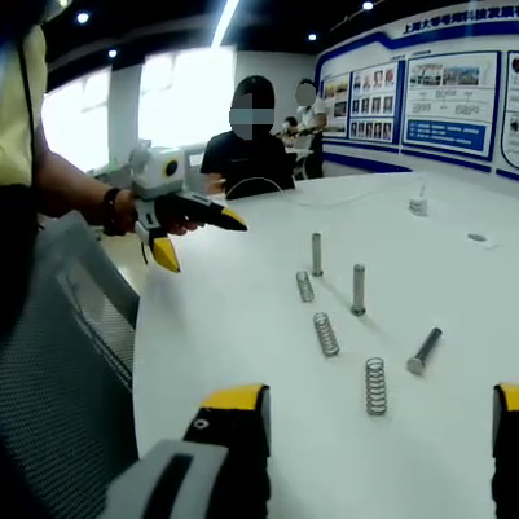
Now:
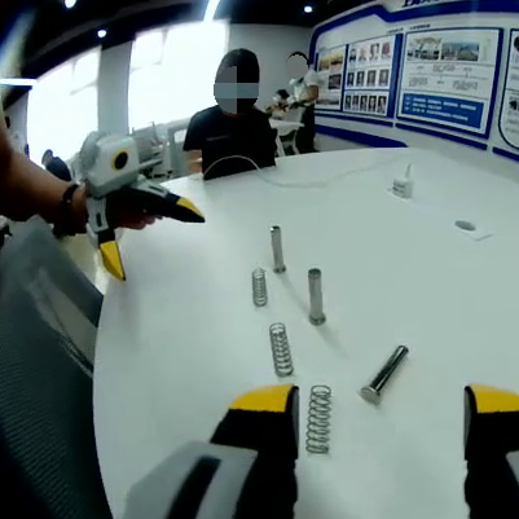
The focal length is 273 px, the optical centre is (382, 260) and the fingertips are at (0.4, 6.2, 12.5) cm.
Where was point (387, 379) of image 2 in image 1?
[427, 354]
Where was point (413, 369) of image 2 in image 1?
[446, 349]
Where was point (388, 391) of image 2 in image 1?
[429, 363]
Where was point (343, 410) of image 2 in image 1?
[392, 379]
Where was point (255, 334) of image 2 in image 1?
[303, 324]
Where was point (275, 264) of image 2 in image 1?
[313, 269]
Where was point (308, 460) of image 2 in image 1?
[365, 422]
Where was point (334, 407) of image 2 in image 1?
[386, 375]
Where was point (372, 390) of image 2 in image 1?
[417, 360]
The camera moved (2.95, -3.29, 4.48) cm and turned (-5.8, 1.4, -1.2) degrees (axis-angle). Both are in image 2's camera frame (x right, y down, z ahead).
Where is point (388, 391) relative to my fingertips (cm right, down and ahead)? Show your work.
Same point in image 1: (429, 363)
Lens distortion: significant, but it mostly cancels in the depth
With the camera's turn undone = (429, 363) rotated by (5.8, -1.4, 1.2) degrees = (419, 333)
Shift in y = 333 - 391 = -58 px
Pixels from centre = 333 - 260 = 73 px
Depth = (focal length * move down - pixels from centre * move ahead) / shift = (273 * (-3.29) - 73 * 4.48) / (-58) = (-898.17 - 327.04) / (-58) = -1225.21 / (-58) = 21.1 cm
Right of the camera ~ 0.5 cm
Down from the camera ~ 11.1 cm
Offset = (right, down, depth) - fingertips = (0.5, 11.1, 21.1) - (0.4, 6.2, 12.5) = (0.1, 4.9, 8.6) cm
Between the fingers? no
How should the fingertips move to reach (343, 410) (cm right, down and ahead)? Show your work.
Same point in image 1: (392, 379)
Lens distortion: too large to triangulate
Estimated depth ~ 18.2 cm
Right of the camera ~ -3.0 cm
Down from the camera ~ 11.3 cm
Offset = (right, down, depth) - fingertips = (-3.0, 11.3, 18.2) - (0.4, 6.2, 12.5) = (-3.4, 5.1, 5.7) cm
Between the fingers? no
